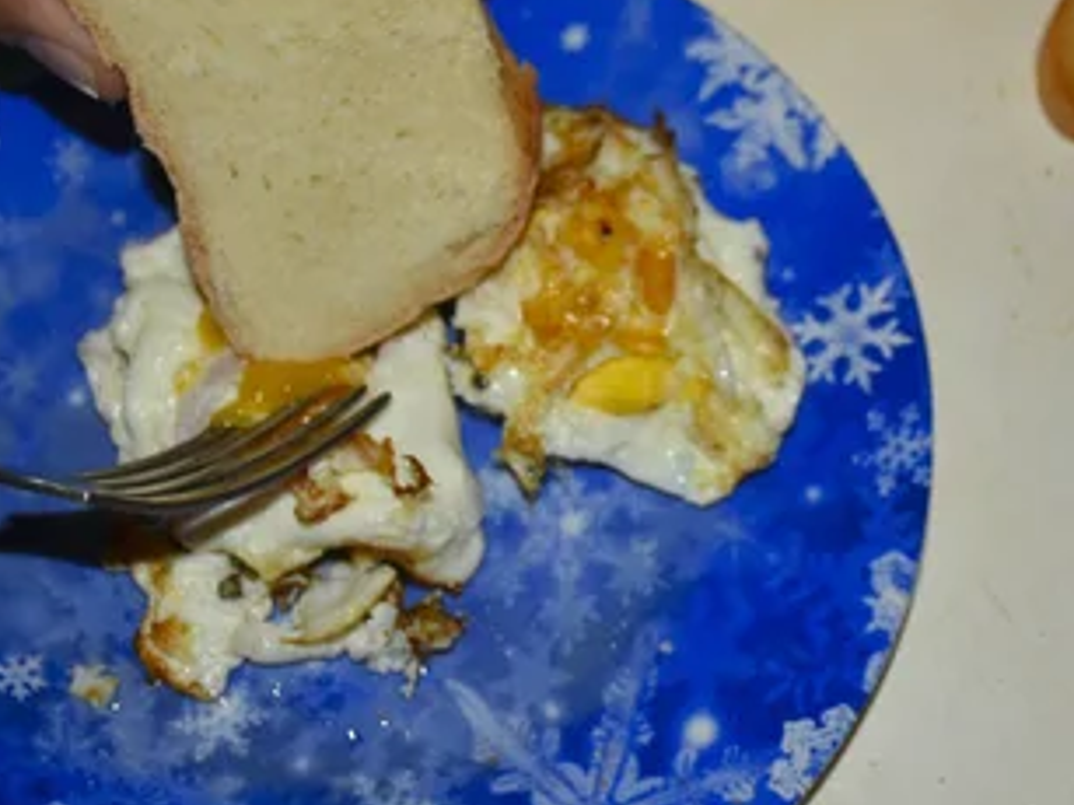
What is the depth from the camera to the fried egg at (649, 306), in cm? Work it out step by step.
Edges: (659, 122), (659, 491)
Actual size across the view ≈ 6.4 cm
Size in the image = 491 − 122 = 369 px
Focal length ≈ 2270 px
Distance from the camera = focal length × actual size / size in the image = 2270 × 6.4 / 369 = 39.4 cm
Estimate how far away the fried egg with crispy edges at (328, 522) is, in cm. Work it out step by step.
Edges: (174, 230), (174, 690)
Actual size across the view ≈ 7.8 cm
Size in the image = 690 − 230 = 460 px
Distance from the camera = focal length × actual size / size in the image = 2270 × 7.8 / 460 = 38.5 cm
